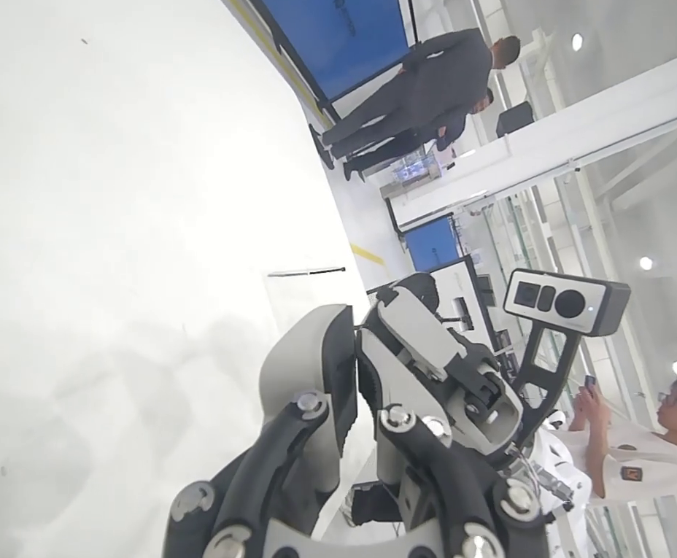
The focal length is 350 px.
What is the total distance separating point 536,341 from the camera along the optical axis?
223mm

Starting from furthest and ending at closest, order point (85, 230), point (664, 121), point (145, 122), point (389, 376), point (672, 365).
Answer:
point (672, 365)
point (664, 121)
point (145, 122)
point (85, 230)
point (389, 376)

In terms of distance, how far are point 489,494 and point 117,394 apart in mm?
161

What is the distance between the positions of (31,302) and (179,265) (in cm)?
9.2

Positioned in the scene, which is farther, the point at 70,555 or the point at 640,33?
the point at 640,33

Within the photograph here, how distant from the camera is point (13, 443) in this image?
111 millimetres

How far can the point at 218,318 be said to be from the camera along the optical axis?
0.779ft

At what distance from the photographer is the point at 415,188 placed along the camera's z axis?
9.981 feet

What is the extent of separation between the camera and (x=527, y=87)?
3.638 m

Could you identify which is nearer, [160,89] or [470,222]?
[160,89]

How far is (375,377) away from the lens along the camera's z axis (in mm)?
104

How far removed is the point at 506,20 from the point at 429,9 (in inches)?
31.62

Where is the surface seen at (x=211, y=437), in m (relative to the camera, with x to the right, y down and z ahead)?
(-0.075, 0.093, 0.189)

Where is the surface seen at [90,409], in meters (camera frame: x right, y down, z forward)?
(-0.106, 0.055, 0.139)

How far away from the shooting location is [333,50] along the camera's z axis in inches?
104.04

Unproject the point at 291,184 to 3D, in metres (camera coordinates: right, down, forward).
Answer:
(-0.061, -0.123, 0.468)

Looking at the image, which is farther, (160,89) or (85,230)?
(160,89)

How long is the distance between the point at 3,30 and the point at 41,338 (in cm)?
15.5

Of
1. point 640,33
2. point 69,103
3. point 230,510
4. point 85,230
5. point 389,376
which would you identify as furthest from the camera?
point 640,33

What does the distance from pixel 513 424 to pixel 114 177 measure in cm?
27.2

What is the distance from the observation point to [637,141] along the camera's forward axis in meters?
2.224

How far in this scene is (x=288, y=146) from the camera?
50.6 cm

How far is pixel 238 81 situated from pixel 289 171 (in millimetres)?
112
